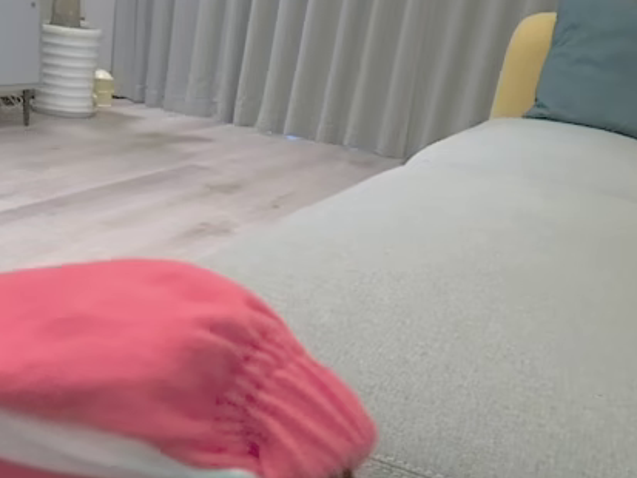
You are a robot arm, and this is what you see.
viewer distance to the point at 73,10	3.53 metres
the point at 480,34 depth (from camera)	3.58 metres
camera-to-point at 327,90 distance	3.84 metres
closer one (the point at 56,42, the point at 546,154)	the point at 546,154
the point at 117,238 depth value	1.91 metres
depth to the point at 568,410	0.53 metres
Distance (the point at 327,90, the point at 56,42)	1.26 metres
true distance the point at 73,10 to the point at 546,154	2.52 metres
